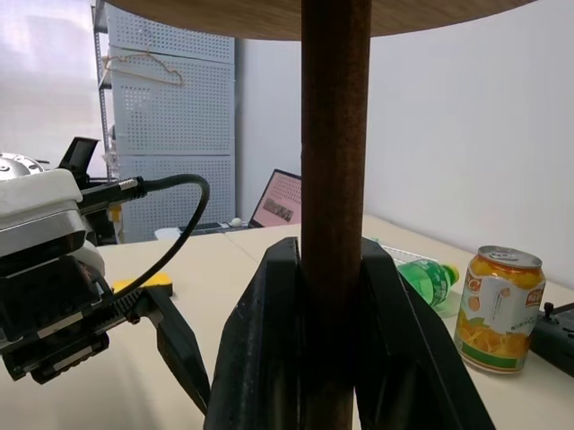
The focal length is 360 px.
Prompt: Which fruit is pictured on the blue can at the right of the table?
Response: The can is not blue; it is orange and white, with orange fruit pictured on it.

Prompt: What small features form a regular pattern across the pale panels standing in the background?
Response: Holes

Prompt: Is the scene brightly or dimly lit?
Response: Brightly lit

Prompt: depth from camera for the wooden pole at (334, 205)
Use cm. Answer in JSON.
Response: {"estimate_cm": 6.6}

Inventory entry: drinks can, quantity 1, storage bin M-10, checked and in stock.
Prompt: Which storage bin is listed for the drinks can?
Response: Bin M-10

